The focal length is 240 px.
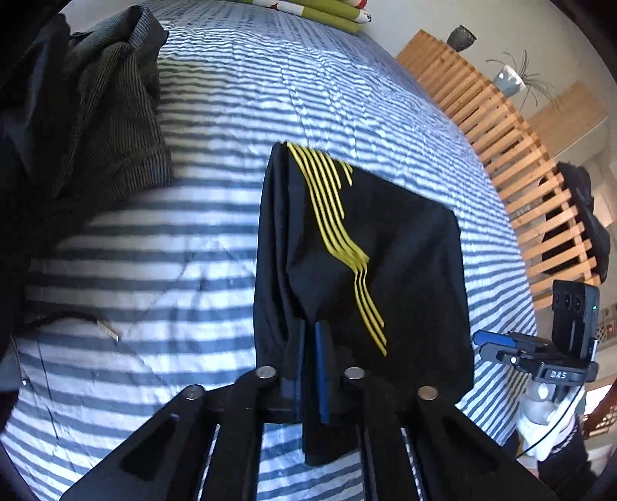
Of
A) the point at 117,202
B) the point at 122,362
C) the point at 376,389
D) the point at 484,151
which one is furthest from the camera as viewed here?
the point at 484,151

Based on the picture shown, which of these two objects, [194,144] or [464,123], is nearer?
[194,144]

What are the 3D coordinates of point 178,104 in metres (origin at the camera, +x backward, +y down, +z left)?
(-0.216, -0.196, 0.155)

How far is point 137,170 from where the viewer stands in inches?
6.39

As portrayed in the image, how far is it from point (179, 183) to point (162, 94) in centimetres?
16.3

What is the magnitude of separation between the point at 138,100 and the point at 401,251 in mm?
302

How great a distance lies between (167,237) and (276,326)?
0.110m

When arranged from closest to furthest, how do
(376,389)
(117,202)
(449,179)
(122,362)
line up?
(376,389)
(122,362)
(117,202)
(449,179)

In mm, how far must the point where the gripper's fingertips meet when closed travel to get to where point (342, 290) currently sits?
72

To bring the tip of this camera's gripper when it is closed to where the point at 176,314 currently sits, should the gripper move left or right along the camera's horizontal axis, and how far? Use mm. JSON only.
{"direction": "left", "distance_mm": 93}

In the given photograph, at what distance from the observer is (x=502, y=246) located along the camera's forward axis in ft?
1.471

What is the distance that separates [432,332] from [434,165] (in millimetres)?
338

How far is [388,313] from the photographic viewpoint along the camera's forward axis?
0.214 m

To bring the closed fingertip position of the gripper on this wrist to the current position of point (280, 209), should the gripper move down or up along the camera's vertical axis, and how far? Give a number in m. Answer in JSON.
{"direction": "up", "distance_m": 0.083}

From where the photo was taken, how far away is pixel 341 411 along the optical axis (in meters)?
0.067

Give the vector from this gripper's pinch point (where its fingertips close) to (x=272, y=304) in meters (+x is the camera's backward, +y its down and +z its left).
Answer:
(-0.040, -0.008, 0.024)

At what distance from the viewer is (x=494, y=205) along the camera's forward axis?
0.528 metres

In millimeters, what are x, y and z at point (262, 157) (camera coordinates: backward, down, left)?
(-233, -113, 45)

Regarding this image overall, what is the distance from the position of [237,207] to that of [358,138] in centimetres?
22.2

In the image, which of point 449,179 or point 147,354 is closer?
point 147,354

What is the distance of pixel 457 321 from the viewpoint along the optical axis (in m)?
0.251

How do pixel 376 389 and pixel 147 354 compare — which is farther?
pixel 147 354

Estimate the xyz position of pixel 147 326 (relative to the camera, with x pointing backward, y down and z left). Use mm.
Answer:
(-143, 43, 114)

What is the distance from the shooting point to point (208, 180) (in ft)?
0.654

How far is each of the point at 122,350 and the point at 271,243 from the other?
0.466ft

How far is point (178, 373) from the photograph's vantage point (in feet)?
0.470

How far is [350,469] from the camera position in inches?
6.45
